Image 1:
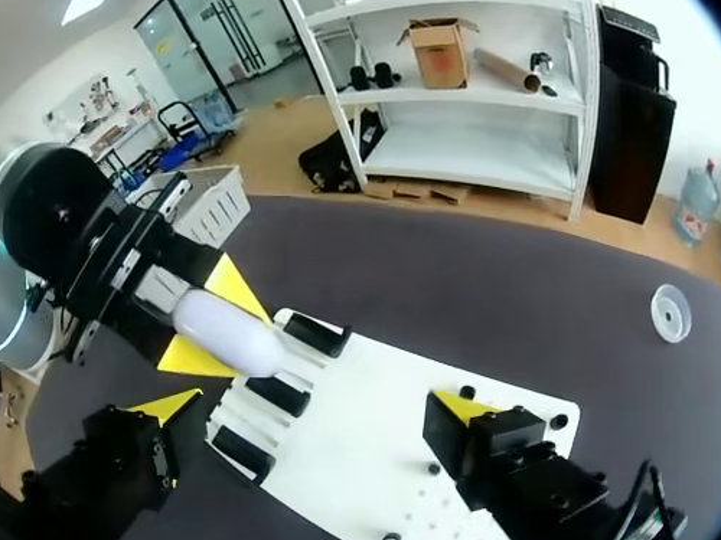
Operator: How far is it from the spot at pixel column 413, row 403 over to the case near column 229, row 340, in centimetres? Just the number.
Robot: 15.7
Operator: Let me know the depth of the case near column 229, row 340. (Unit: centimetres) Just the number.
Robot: 11.4
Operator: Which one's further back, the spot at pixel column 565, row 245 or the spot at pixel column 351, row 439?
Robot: spot at pixel column 565, row 245
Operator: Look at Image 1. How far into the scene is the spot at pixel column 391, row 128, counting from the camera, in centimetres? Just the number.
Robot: 177.0
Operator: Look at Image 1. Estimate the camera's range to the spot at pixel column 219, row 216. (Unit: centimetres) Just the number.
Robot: 41.0
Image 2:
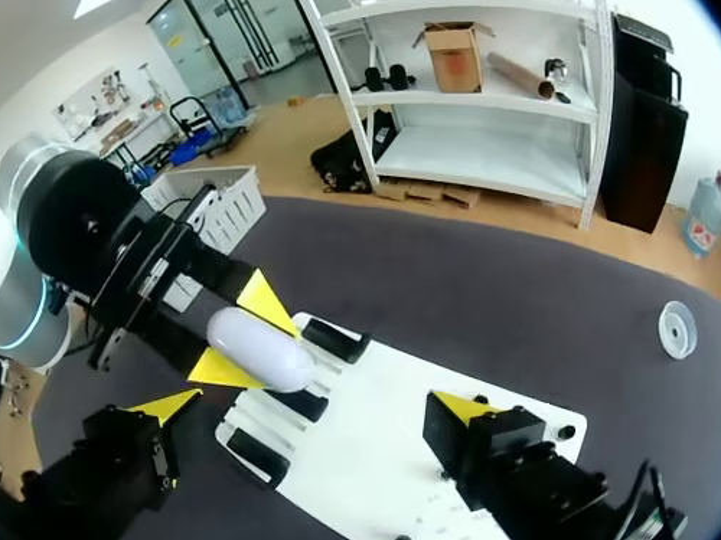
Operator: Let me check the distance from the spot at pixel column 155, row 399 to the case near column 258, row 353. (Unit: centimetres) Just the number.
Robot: 28.4
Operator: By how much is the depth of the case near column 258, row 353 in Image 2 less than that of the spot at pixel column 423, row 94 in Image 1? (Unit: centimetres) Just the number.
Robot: 95.0
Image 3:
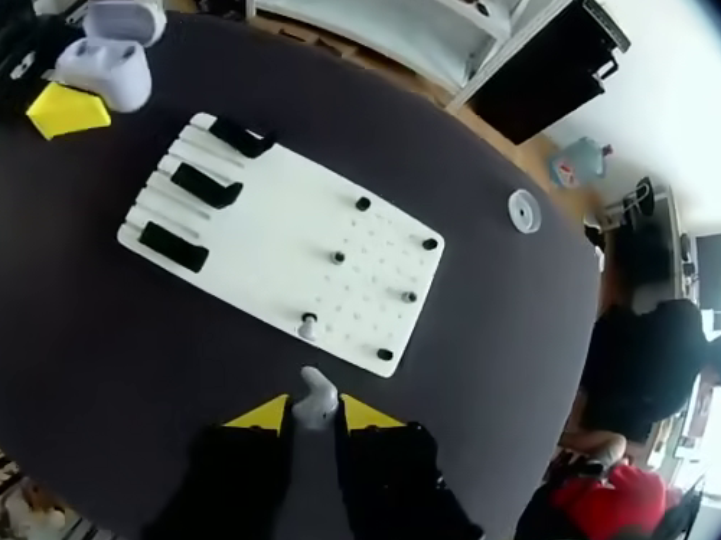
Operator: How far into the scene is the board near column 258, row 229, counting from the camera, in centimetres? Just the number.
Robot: 26.2
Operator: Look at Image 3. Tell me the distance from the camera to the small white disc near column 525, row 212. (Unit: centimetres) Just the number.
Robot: 39.3
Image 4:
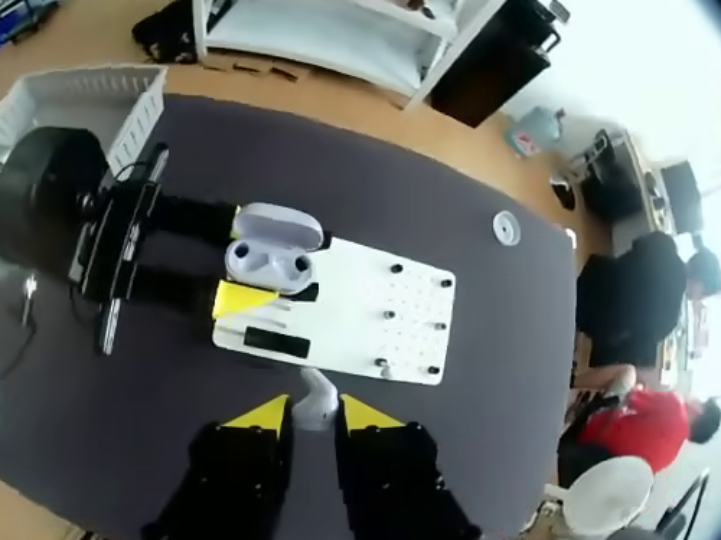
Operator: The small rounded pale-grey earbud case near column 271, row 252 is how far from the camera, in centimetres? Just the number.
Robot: 16.0
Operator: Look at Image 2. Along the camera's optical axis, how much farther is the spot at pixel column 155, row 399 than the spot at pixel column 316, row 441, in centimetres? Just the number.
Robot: 6.1
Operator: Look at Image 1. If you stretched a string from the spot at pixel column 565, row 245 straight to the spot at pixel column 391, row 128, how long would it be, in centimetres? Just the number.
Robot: 172.1
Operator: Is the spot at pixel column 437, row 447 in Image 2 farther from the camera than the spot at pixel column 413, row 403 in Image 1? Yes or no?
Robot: No.
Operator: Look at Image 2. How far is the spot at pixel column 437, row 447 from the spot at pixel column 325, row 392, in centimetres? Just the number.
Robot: 17.2
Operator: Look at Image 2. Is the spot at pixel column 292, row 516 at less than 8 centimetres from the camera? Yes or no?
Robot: No.
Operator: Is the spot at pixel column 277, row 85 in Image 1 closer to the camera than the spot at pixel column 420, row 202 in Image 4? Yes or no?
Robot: No.
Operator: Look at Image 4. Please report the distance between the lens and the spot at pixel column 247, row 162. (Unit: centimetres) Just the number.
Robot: 36.5
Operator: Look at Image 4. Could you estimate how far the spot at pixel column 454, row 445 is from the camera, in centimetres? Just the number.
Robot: 38.6
